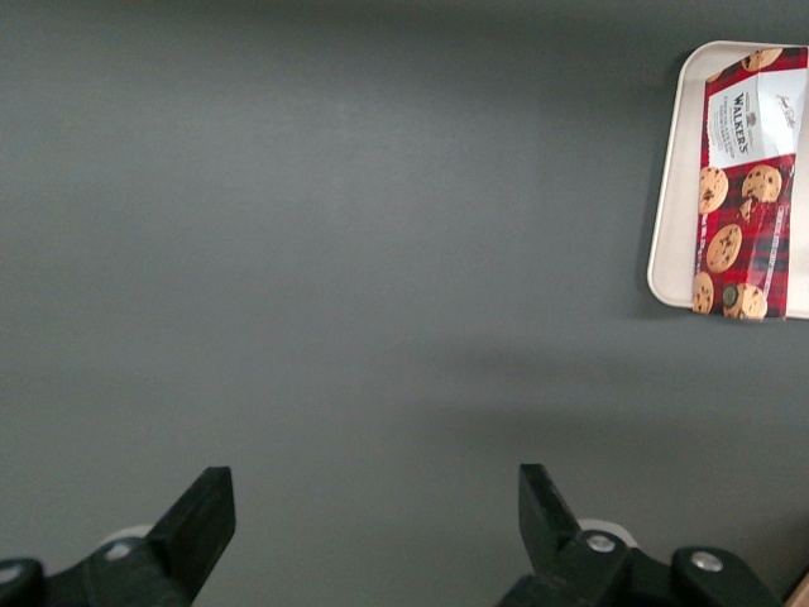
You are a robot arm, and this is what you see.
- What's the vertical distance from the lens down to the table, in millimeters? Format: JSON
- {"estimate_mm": 549}
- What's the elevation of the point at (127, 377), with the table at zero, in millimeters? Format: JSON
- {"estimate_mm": 0}
